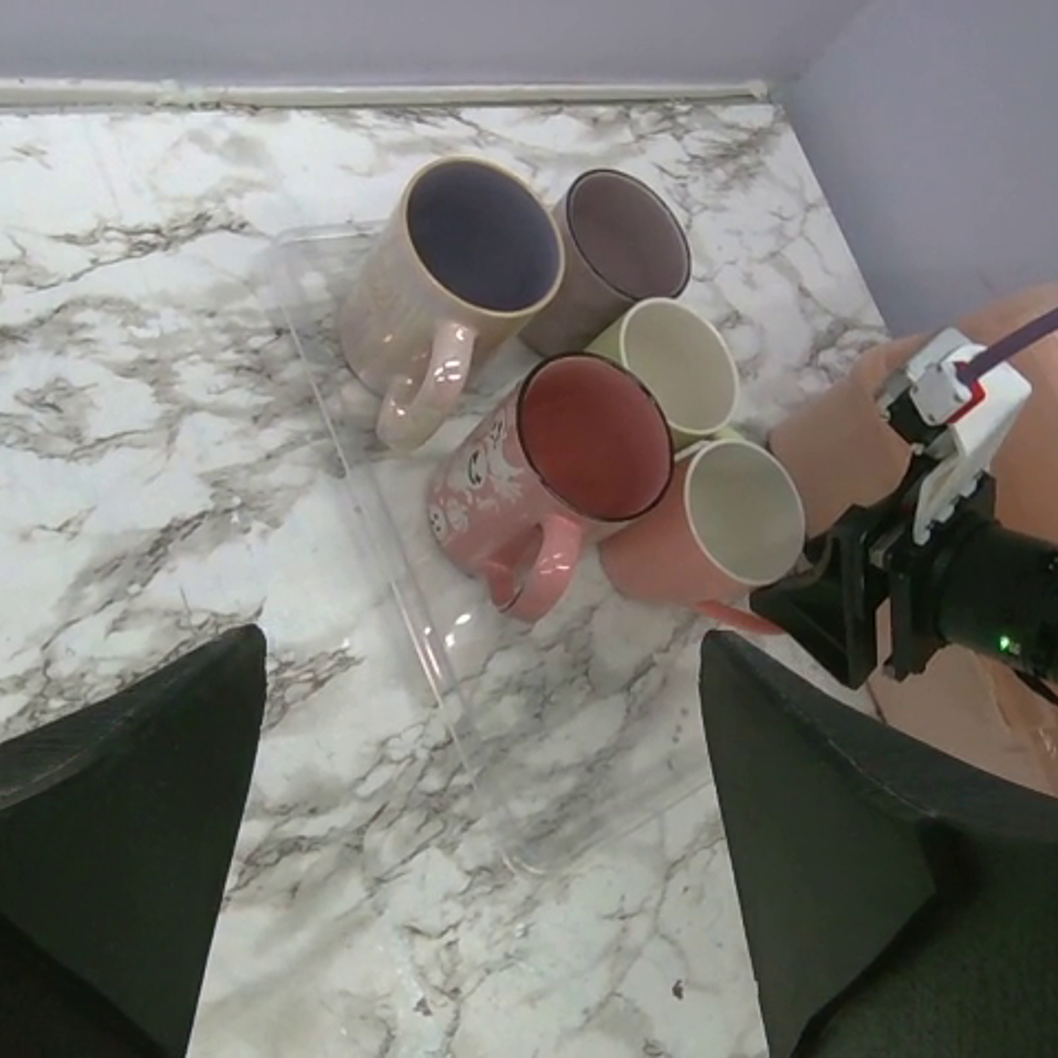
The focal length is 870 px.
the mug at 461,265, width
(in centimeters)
7.6 centimeters.

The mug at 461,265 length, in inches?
5.2 inches.

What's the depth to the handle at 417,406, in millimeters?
411 millimeters.

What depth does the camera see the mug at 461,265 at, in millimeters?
431 millimeters.

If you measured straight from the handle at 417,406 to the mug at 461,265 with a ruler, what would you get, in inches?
3.1 inches.

